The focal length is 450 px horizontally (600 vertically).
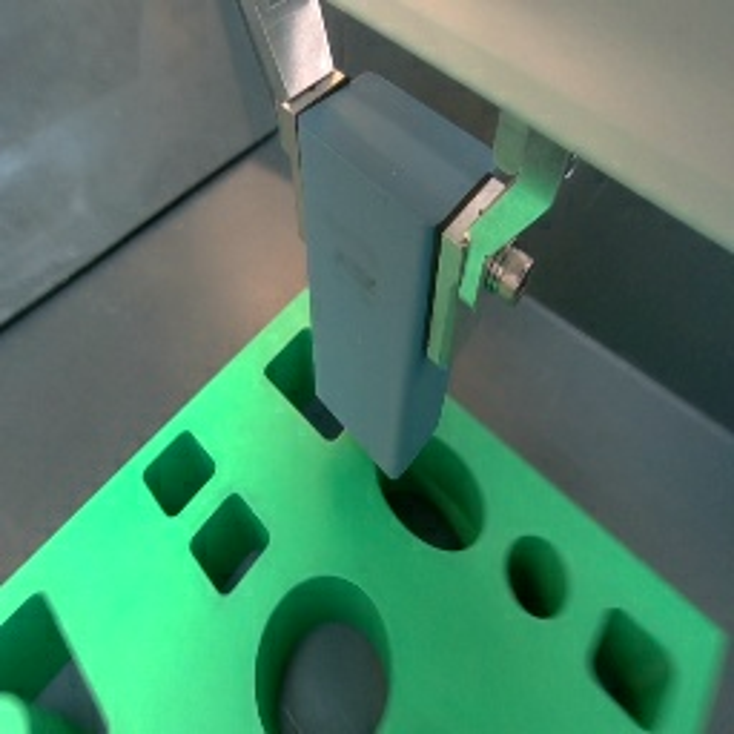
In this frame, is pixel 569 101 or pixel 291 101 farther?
pixel 291 101

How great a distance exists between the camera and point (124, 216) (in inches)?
14.69

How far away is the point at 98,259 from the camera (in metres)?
0.364

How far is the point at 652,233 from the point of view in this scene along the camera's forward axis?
256mm

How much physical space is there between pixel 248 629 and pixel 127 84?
0.361 m

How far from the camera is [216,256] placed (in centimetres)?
36.3

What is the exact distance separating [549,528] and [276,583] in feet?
0.392

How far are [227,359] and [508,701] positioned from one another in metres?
0.228

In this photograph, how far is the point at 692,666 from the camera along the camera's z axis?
0.554ft

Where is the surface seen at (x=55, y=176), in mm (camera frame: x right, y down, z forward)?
(-237, -112, 347)

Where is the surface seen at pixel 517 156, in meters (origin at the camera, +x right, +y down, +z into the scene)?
(0.035, -0.035, 0.097)

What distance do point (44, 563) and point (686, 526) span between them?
324 mm

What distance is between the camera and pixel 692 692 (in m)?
0.165

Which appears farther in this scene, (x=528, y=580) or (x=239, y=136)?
(x=239, y=136)

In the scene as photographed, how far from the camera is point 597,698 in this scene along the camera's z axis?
0.164 m

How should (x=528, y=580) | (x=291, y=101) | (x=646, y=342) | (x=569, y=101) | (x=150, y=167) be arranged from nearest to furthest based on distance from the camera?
(x=569, y=101), (x=291, y=101), (x=528, y=580), (x=646, y=342), (x=150, y=167)

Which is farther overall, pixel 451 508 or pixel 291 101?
pixel 451 508

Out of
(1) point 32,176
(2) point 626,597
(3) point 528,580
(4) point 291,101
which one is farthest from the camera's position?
(1) point 32,176

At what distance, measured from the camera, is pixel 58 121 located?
350mm

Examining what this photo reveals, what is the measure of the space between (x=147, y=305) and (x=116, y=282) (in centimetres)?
3.7

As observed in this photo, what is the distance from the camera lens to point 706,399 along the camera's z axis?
0.898ft

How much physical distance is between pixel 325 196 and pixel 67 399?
0.253m

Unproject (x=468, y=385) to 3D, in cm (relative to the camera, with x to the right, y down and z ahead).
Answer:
(7.3, 0.9, 29.5)
